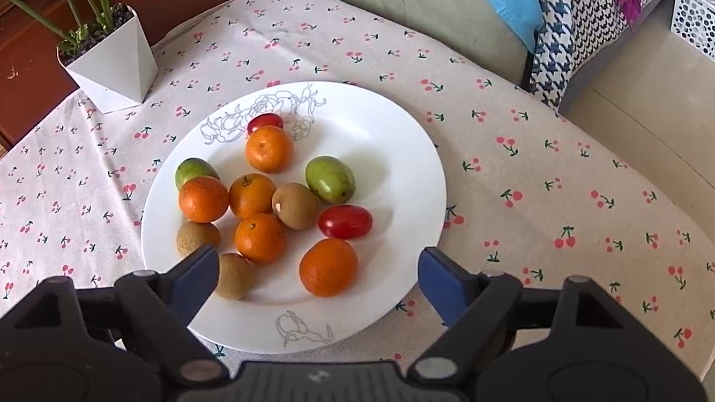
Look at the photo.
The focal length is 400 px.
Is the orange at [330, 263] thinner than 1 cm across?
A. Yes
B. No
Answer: B.
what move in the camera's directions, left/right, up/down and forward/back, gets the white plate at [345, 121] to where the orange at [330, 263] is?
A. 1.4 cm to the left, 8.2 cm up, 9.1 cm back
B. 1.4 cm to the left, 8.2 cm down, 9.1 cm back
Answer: B.
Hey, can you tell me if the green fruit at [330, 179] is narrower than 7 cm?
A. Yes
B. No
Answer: A.
